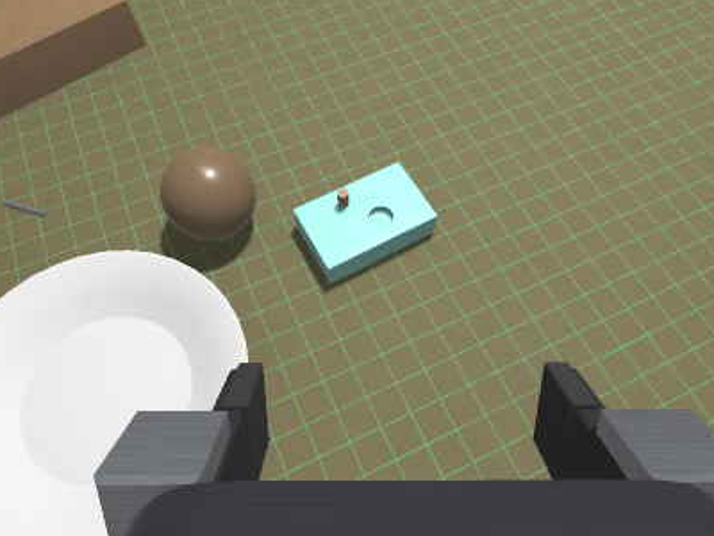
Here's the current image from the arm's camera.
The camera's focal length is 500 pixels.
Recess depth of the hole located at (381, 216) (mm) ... 6 millimeters
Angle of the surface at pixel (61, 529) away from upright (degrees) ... 59 deg
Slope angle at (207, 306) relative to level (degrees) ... 31 deg
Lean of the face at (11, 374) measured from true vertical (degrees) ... 67 deg
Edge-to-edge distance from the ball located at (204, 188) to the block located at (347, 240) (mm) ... 28 millimeters
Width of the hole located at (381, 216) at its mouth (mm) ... 18 millimeters
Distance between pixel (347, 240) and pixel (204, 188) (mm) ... 103 millimeters
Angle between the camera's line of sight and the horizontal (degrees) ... 63 deg
